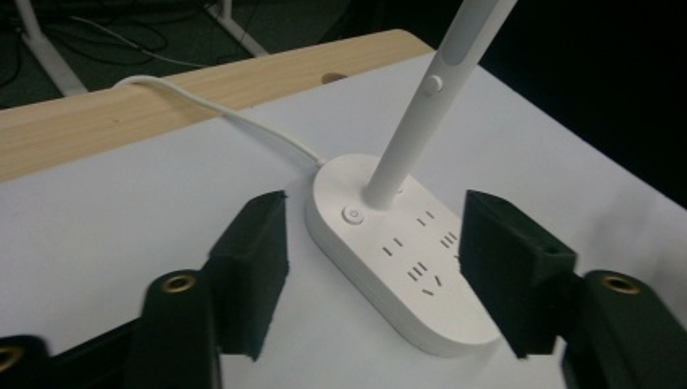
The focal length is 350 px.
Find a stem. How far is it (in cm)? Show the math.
Location: (413, 128)
Endpoints: (418, 88), (450, 108)
Size in the image = sqrt((450 - 418)^2 + (108 - 88)^2) = 38 px
True size: about 2.2 cm
Distance from the camera = focal length * true size / size in the image = 350 * 2.2 / 38 = 20.3 cm
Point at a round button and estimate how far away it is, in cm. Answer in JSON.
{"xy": [350, 214], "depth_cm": 25.9}
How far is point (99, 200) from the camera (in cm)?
24.7
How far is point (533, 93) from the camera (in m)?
0.666
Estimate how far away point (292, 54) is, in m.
0.479
